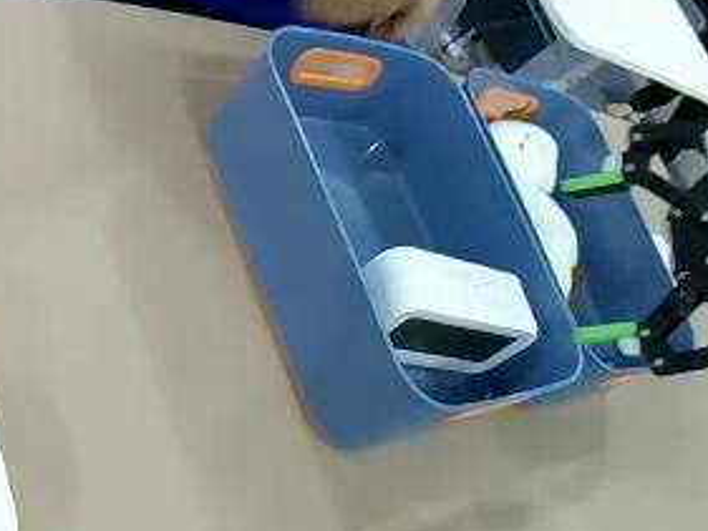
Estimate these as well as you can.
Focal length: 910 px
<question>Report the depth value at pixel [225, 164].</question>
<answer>61.8 cm</answer>
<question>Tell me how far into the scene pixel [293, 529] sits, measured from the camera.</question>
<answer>52.7 cm</answer>
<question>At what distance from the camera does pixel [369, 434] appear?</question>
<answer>55.4 cm</answer>
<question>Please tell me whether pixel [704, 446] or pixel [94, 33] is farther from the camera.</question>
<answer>pixel [704, 446]</answer>
